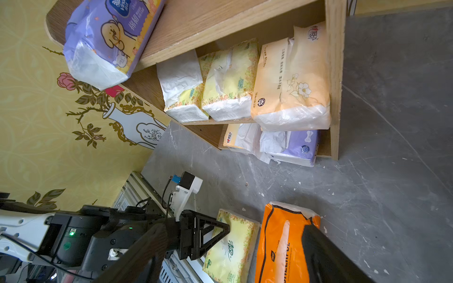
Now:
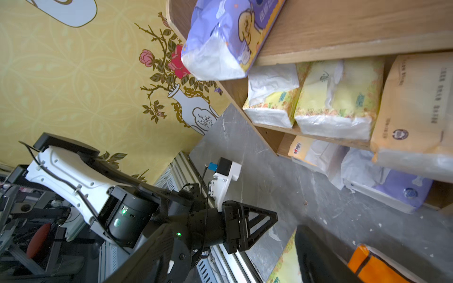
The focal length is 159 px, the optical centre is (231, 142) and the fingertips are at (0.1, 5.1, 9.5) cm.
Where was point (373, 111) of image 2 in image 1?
[250, 89]
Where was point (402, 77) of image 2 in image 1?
[265, 61]
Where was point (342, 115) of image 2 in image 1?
[231, 97]
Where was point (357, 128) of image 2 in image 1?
[246, 106]
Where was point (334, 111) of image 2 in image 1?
[226, 96]
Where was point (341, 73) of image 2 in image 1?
[228, 65]
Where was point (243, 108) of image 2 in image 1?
[164, 110]
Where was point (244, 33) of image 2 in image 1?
[112, 41]
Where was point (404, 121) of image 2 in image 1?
[264, 91]
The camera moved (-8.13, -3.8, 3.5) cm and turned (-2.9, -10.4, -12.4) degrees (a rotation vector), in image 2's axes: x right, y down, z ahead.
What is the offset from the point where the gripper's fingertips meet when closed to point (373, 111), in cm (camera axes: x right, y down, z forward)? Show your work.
Same point in image 1: (250, 89)
Lens distortion: small
Without the rotation = (250, 89) rotated by (2.9, 10.4, 12.4) degrees = (293, 86)
Shift in x = 293 − 373 = -80 px
Pixels from centre = 293 − 231 = 62 px
Depth = (focal length × move right − pixels from centre × move ahead) / shift = (159 × (-8.13) − 62 × 3.5) / (-80) = (-1292.67 − 217) / (-80) = -1509.67 / (-80) = 18.9 cm
Right of the camera ≈ 16.8 cm
Down from the camera ≈ -3.5 cm
Offset = (right, down, depth) − fingertips = (16.8, -3.5, 18.9) − (0.1, 5.1, 9.5) = (16.7, -8.6, 9.4) cm
Between the fingers? no
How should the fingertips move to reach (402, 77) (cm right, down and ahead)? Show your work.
Same point in image 1: (265, 61)
Lens distortion: small
Without the rotation = (265, 61) rotated by (2.9, 10.4, 12.4) degrees = (318, 58)
Shift in x = 318 − 402 = -84 px
Pixels from centre = 318 − 231 = 87 px
Depth = (focal length × move right − pixels from centre × move ahead) / shift = (159 × (-8.13) − 87 × 3.5) / (-84) = (-1292.67 − 304.5) / (-84) = -1597.17 / (-84) = 19.0 cm
Right of the camera ≈ 20.5 cm
Down from the camera ≈ -7.2 cm
Offset = (right, down, depth) − fingertips = (20.5, -7.2, 19.0) − (0.1, 5.1, 9.5) = (20.4, -12.3, 9.5) cm
Between the fingers? no
